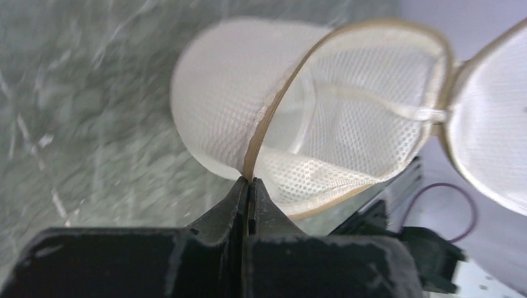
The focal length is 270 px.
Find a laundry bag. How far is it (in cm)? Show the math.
Pixel: (357, 93)
Opposite edges: (348, 25), (348, 197)
Size in the image = 197 - 25 = 172 px
Real size: about 11.3 cm
Depth = focal length * real size / size in the image = 270 * 11.3 / 172 = 17.7 cm
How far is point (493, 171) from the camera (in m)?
0.191
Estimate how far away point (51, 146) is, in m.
0.201
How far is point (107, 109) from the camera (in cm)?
22.2
